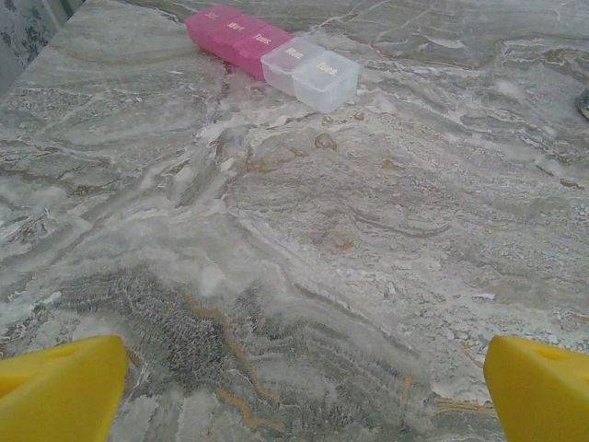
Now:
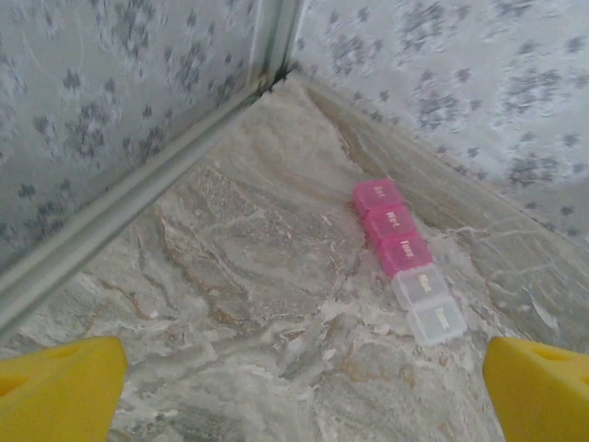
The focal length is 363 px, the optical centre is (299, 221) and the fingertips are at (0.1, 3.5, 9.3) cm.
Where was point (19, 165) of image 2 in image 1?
out of view
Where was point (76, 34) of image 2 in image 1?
out of view
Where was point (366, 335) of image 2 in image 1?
[263, 133]
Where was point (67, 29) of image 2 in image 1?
out of view
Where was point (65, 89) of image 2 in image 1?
out of view
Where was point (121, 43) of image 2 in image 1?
out of view
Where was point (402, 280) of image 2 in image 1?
[268, 62]
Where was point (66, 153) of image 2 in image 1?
out of view
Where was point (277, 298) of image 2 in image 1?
[146, 149]
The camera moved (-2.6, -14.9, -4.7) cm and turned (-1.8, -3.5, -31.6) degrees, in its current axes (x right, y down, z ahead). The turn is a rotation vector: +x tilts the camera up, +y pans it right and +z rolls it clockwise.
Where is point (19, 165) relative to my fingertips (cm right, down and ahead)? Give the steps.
Match in image 1: out of view, so can't triangulate
Estimated depth ≈ 23.9 cm
Right of the camera ≈ -18.7 cm
Down from the camera ≈ -3.8 cm
Offset = (right, down, depth) − fingertips = (-18.7, -3.8, 23.9) − (0.1, 3.5, 9.3) = (-18.8, -7.3, 14.6) cm
If I closed now, would that point be between the fingertips? no
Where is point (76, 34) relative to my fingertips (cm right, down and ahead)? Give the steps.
Match in image 1: out of view, so can't triangulate
Estimated depth ≈ 22.0 cm
Right of the camera ≈ -13.7 cm
Down from the camera ≈ -11.5 cm
Offset = (right, down, depth) − fingertips = (-13.7, -11.5, 22.0) − (0.1, 3.5, 9.3) = (-13.8, -15.0, 12.7) cm
If I closed now, would that point be between the fingertips? no
